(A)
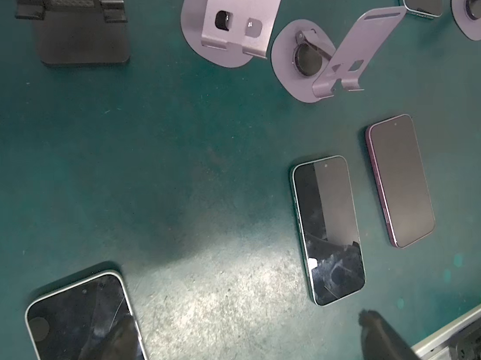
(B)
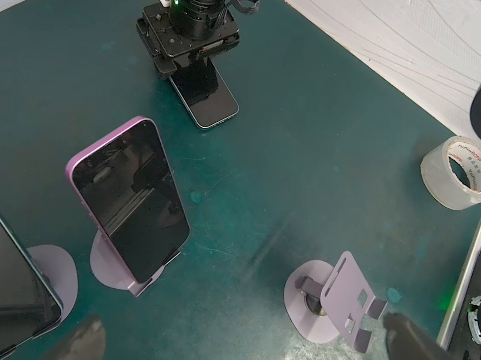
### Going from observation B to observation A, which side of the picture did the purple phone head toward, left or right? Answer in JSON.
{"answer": "right"}

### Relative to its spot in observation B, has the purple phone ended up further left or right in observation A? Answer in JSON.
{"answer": "right"}

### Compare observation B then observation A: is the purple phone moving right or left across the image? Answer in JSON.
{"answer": "right"}

